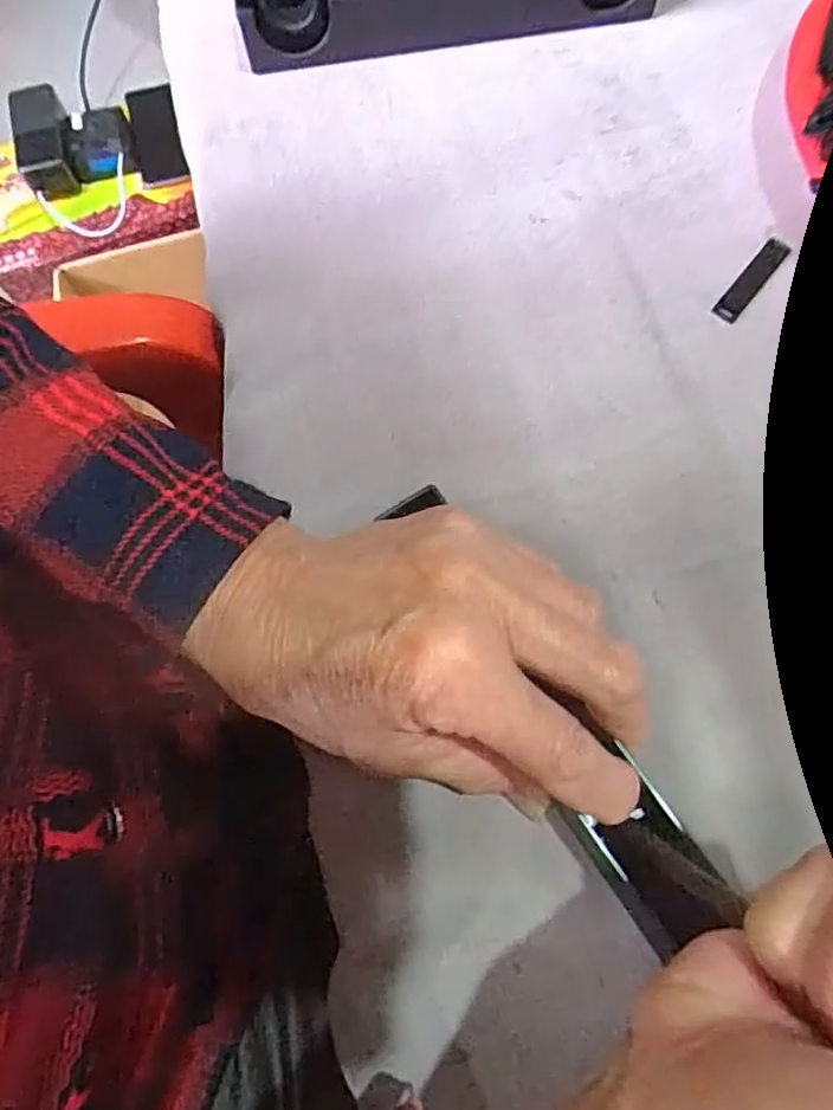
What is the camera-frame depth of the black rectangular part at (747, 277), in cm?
29.5
